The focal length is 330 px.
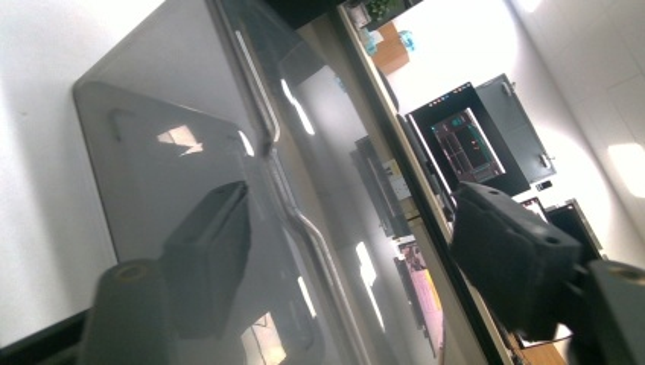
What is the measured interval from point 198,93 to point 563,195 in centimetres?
427.2

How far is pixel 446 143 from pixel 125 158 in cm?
169.6

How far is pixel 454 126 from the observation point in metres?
1.666

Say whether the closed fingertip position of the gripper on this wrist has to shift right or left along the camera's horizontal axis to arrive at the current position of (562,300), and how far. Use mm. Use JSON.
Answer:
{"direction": "right", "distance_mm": 40}

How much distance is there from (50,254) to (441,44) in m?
4.187

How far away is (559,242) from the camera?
6.6 cm

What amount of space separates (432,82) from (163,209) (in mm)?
4037

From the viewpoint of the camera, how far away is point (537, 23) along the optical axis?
330.9 centimetres

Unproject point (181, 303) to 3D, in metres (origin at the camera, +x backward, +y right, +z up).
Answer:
(-0.063, -0.027, -0.023)

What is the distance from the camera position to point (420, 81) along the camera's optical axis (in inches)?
150.38

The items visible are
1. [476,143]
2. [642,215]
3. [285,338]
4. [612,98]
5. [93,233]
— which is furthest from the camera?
[642,215]

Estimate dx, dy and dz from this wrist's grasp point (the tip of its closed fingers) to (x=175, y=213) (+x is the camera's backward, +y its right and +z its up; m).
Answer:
(-0.030, -0.072, -0.007)

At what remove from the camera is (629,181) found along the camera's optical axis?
10.453ft

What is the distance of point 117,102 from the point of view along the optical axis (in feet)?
0.527

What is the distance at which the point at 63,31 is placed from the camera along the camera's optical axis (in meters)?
0.188

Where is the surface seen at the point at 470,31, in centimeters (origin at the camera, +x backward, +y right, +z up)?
(-363.4, 164.8, 166.8)

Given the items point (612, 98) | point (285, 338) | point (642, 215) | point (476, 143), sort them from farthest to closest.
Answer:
point (642, 215), point (612, 98), point (476, 143), point (285, 338)

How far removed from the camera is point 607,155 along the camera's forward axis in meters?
3.284

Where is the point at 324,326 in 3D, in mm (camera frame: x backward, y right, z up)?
(-103, 1, -45)

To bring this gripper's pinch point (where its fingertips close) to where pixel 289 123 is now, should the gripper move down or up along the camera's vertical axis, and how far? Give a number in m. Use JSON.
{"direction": "up", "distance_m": 0.032}

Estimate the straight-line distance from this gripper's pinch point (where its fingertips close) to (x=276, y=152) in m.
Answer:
0.030

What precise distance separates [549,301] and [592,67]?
387.5 centimetres

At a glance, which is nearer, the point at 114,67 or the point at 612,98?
the point at 114,67

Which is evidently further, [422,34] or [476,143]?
[422,34]

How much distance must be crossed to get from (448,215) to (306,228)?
63.39 inches

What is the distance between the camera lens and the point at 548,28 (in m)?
3.208

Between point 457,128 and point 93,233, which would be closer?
point 93,233
